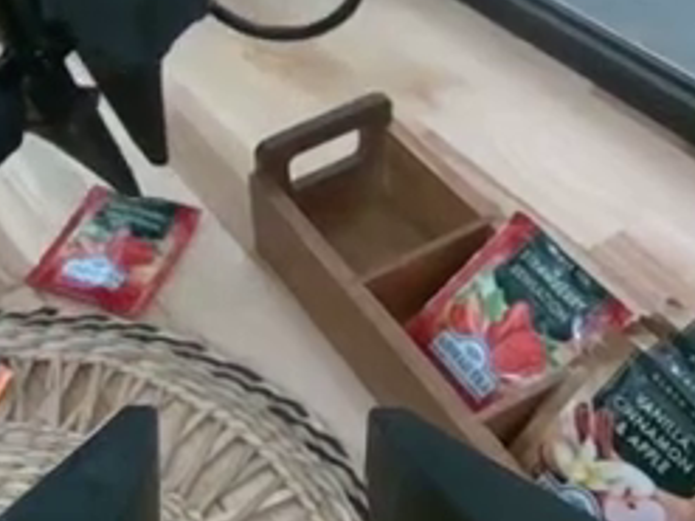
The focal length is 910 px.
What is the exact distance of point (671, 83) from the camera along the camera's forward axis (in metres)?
0.52

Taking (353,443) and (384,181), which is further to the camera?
(384,181)

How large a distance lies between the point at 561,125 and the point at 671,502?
25.9cm

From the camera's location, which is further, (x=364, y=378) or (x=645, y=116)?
(x=645, y=116)

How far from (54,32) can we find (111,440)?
0.30m

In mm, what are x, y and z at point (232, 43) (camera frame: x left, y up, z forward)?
(74, 136, 577)

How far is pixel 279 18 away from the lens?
59.5 cm

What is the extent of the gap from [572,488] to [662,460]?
32 millimetres

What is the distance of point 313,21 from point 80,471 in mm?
534

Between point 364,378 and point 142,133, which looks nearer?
point 364,378

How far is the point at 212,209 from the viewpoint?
473 millimetres

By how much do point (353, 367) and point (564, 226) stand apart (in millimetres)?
132

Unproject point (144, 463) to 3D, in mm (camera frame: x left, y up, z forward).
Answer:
(20, -20, 87)

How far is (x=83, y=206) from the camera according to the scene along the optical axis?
0.46 meters

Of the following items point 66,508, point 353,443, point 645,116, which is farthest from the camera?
point 645,116

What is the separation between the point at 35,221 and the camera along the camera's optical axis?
1.533 feet

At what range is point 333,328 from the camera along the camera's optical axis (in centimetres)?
40.5

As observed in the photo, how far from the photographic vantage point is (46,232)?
1.517 feet

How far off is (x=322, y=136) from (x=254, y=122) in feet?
0.37

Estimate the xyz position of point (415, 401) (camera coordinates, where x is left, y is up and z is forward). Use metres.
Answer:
(-0.024, -0.054, 0.360)

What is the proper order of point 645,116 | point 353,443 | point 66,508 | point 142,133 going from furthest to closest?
1. point 645,116
2. point 142,133
3. point 353,443
4. point 66,508

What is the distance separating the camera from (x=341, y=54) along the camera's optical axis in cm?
56.7

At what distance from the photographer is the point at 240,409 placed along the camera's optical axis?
38.4 cm
